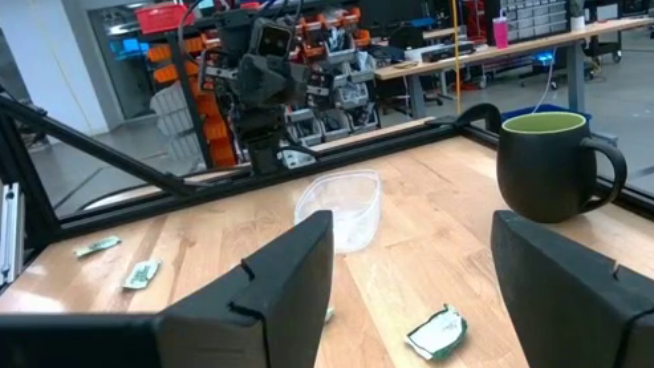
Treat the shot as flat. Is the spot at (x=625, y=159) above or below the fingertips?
above
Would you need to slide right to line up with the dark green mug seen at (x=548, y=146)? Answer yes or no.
yes
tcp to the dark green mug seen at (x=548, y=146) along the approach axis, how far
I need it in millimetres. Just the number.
304
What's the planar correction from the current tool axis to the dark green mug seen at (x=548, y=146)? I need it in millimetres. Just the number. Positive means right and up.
(166, -86)
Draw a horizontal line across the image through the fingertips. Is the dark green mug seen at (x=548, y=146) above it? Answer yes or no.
yes
